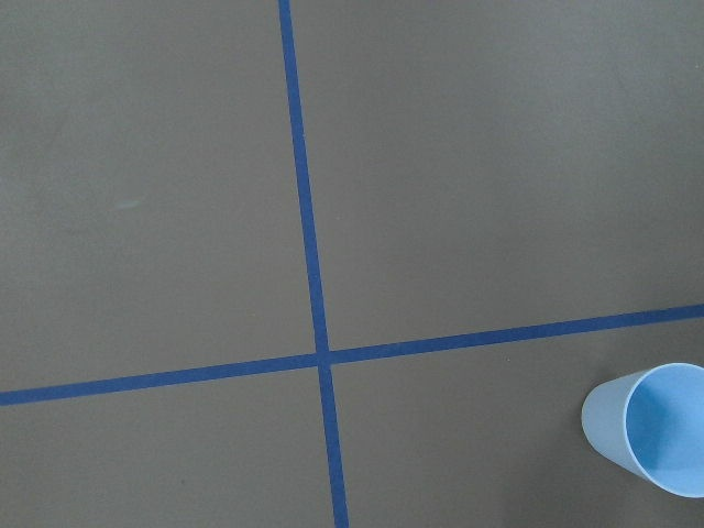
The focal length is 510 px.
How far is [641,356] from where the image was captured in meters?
0.399

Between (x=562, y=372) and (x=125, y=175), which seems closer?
(x=562, y=372)

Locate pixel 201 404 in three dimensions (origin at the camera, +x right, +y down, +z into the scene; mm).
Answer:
(-115, 106, 391)

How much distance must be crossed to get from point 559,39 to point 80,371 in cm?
48.8

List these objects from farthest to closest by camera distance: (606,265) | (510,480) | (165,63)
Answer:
(165,63) → (606,265) → (510,480)

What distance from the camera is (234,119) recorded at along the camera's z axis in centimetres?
43.5

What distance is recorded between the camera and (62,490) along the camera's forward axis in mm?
379

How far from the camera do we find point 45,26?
452 millimetres

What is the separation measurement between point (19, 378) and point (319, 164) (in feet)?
0.953

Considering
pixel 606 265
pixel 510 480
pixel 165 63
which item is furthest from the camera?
pixel 165 63

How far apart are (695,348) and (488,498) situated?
20.1 cm

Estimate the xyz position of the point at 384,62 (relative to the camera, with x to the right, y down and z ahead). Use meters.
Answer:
(0.028, -0.178, 0.446)

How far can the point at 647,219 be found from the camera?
0.419 metres

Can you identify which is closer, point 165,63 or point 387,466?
point 387,466

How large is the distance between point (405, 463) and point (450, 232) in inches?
7.23

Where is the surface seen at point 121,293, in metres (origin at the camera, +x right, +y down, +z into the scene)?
(-0.184, 0.021, 0.407)

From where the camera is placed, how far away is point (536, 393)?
39.4cm

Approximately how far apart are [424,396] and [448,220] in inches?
5.60

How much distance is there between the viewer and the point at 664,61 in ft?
1.464

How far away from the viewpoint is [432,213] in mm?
420

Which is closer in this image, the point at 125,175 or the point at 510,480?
the point at 510,480

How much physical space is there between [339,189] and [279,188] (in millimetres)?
49

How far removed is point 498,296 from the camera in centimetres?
40.7
